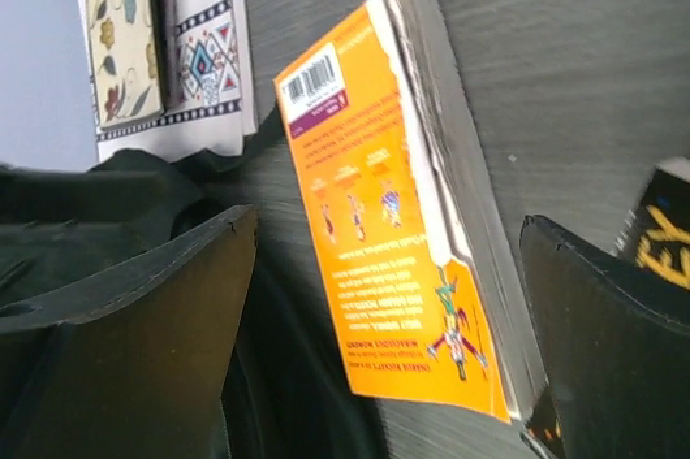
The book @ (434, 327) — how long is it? Estimated 7.6 in.
